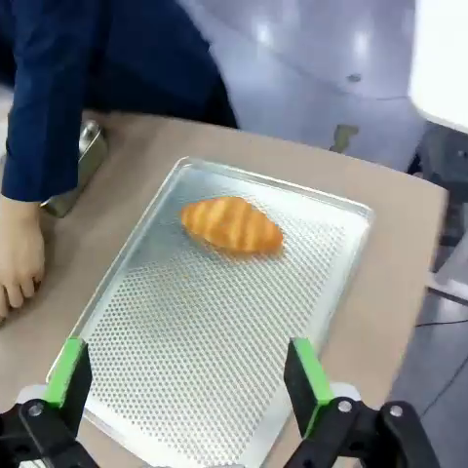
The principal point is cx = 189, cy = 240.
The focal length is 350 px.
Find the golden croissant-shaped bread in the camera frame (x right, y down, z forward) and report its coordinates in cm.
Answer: [4.5, -2.4, 43.4]
